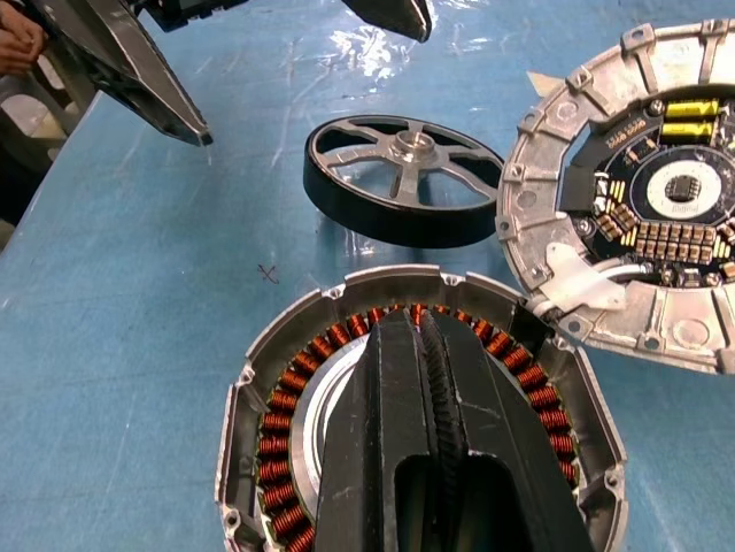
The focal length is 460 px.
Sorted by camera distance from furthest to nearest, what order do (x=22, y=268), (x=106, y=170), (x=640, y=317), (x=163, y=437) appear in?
(x=106, y=170)
(x=22, y=268)
(x=163, y=437)
(x=640, y=317)

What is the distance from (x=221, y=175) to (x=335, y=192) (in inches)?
4.43

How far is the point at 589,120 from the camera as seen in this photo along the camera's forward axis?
0.124 meters

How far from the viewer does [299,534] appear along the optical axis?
107 millimetres

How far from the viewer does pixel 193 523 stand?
13.9 cm

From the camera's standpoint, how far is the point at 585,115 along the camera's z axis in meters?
0.124

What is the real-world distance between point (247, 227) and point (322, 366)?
0.362 ft

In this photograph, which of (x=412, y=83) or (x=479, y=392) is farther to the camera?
(x=412, y=83)

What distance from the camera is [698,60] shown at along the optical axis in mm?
114

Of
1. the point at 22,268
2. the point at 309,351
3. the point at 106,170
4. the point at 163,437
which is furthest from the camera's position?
the point at 106,170

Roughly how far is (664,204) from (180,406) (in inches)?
6.40

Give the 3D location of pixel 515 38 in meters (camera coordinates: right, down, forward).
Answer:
(0.104, -0.165, 0.306)

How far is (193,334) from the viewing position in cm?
18.1

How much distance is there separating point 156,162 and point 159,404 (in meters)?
0.150

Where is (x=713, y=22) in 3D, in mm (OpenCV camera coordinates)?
(87, -65, 112)

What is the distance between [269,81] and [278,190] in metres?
0.112

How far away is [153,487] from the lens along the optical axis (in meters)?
0.147

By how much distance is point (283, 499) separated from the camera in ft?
0.364

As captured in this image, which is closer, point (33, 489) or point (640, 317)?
point (640, 317)

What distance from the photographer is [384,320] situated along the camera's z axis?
0.325ft

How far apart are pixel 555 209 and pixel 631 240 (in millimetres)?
21

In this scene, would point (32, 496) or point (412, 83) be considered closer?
point (32, 496)

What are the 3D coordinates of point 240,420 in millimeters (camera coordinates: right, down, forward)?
(-32, 36, 120)
